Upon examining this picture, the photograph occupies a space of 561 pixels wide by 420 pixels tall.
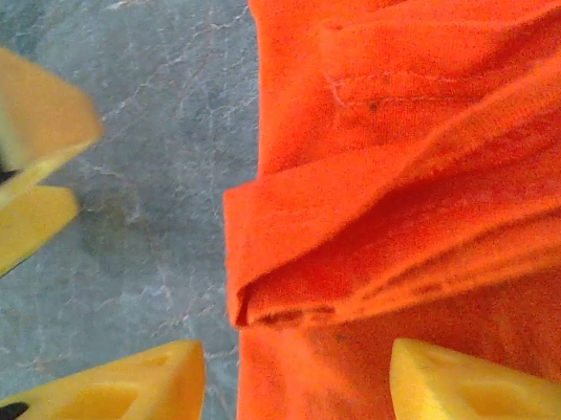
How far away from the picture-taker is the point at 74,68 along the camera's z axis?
0.217 meters

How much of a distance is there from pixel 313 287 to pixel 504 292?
0.144ft

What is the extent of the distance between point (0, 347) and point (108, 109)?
181 millimetres

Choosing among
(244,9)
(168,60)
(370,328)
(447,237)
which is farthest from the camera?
(168,60)

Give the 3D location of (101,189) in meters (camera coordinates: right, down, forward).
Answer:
(-0.088, -0.010, 0.204)

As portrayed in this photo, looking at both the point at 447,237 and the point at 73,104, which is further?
the point at 73,104

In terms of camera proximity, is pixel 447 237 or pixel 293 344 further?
pixel 293 344

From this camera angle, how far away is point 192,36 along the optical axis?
16.7 centimetres

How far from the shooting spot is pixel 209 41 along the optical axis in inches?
6.37

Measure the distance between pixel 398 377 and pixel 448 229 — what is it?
3.3 cm

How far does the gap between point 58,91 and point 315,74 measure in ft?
0.236

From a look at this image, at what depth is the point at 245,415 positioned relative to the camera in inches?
5.14

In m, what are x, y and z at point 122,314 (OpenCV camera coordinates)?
(-0.074, 0.049, 0.195)

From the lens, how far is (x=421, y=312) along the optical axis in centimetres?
10.0

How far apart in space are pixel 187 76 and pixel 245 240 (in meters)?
0.093

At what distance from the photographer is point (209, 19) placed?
16.2 centimetres

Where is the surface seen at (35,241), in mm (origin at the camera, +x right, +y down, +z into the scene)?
(-116, 15, 198)

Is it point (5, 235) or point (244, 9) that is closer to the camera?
point (244, 9)

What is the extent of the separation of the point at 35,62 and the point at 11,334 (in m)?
0.167

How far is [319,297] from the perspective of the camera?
9.2cm

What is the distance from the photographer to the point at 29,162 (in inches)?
3.79

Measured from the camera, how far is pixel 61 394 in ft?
0.225

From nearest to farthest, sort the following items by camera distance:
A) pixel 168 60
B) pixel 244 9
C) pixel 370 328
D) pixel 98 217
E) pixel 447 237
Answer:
pixel 447 237
pixel 370 328
pixel 244 9
pixel 168 60
pixel 98 217
